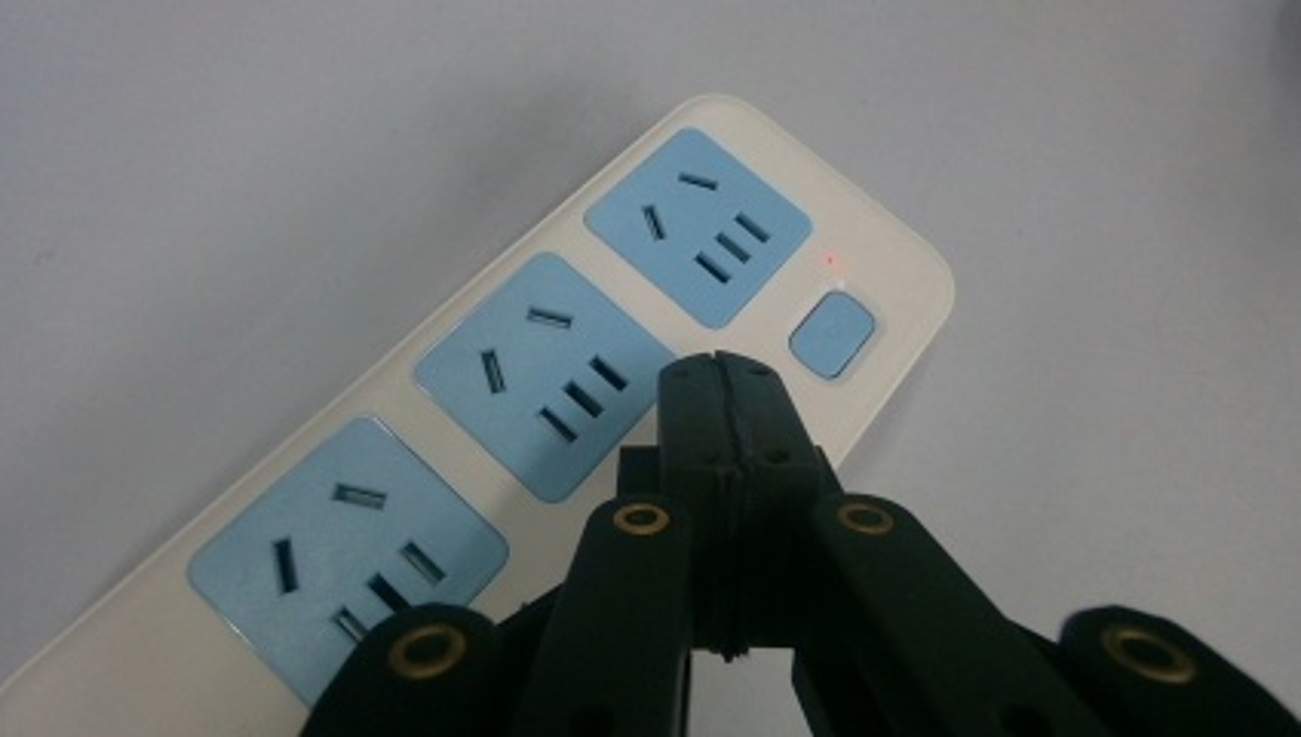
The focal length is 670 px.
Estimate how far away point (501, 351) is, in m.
0.11
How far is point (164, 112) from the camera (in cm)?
15.3
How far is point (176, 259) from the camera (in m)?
0.14
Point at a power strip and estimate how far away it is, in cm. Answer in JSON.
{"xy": [716, 250], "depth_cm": 12.7}
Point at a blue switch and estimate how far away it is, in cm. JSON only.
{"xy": [830, 339], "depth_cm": 12.4}
